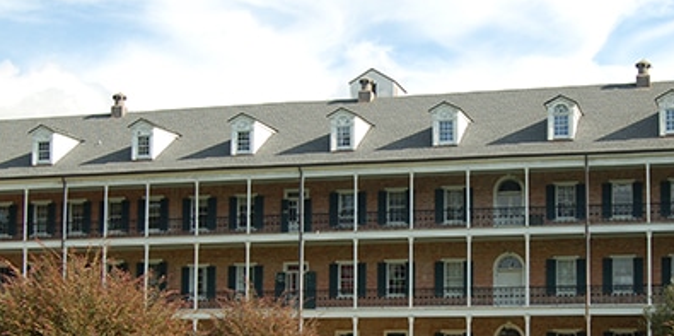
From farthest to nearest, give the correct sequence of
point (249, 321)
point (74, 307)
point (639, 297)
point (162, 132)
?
point (162, 132) > point (639, 297) > point (249, 321) > point (74, 307)

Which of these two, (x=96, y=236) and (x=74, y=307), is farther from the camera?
(x=96, y=236)

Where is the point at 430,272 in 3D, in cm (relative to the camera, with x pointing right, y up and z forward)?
(331, -368, 4100)

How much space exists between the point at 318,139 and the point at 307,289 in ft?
18.7

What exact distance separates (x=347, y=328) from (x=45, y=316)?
836 inches

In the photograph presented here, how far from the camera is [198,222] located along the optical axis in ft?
140

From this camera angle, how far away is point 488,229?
127 feet

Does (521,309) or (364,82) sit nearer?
(521,309)

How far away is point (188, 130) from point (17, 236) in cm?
759

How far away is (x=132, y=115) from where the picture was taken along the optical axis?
1951 inches

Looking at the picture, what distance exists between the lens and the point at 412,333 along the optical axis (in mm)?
39501

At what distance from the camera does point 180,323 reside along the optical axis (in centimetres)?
2337

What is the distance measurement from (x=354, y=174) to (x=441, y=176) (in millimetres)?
3072

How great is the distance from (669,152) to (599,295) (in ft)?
17.3

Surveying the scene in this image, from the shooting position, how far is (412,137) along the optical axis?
139ft

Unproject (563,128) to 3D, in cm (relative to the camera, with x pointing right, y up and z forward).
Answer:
(787, 136, 4007)

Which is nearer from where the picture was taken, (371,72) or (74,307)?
(74,307)

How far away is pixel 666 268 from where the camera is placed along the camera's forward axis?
38.4m

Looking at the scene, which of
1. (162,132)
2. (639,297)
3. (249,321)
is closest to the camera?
(249,321)

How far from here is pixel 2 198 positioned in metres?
46.0

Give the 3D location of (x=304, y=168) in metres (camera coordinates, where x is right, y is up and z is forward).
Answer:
(-1.13, 0.00, 40.81)

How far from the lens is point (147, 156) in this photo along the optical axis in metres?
44.6

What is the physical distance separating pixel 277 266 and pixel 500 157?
9517 millimetres
